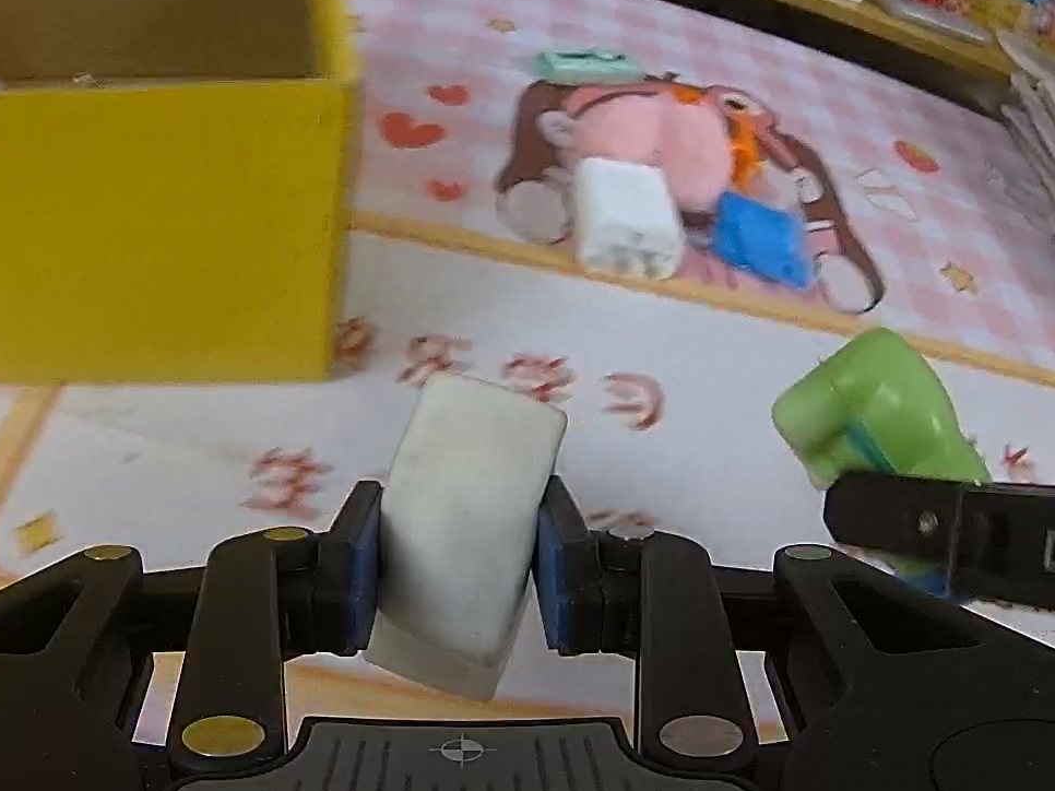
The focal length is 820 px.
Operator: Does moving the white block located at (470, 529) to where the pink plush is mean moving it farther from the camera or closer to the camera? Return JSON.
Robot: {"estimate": "farther"}
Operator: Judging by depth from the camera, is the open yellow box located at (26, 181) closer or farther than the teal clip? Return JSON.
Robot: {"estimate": "closer"}
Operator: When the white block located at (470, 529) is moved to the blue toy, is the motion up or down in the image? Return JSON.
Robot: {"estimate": "up"}
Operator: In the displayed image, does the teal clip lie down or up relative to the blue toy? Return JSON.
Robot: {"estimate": "up"}
